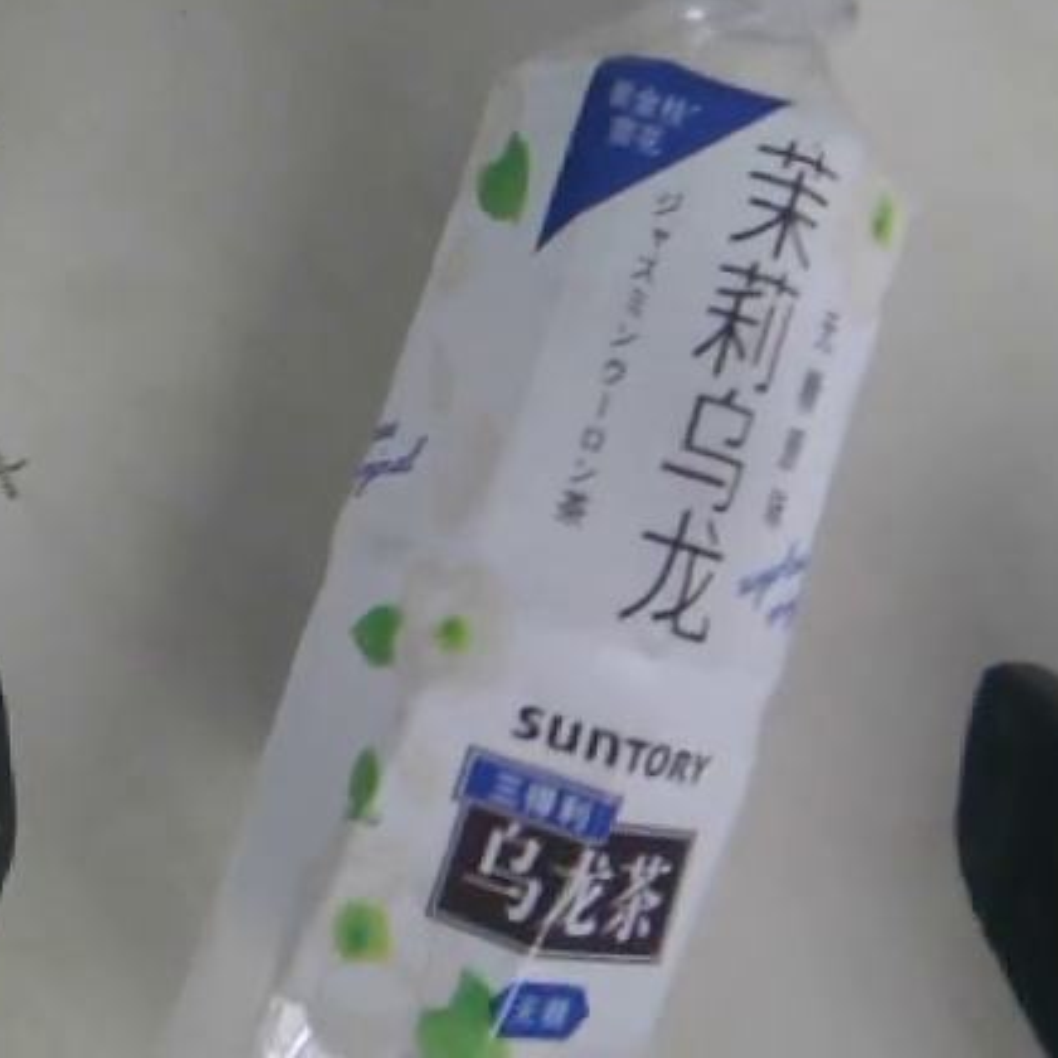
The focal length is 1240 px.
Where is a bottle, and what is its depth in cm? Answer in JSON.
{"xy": [515, 744], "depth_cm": 15.0}
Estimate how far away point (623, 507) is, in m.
0.152
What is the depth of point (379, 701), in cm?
15.1
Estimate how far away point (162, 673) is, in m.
0.217
